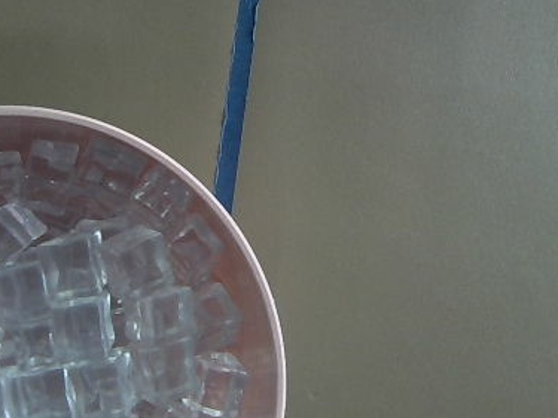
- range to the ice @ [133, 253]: 0.283 metres
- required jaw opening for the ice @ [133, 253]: 0.026 metres
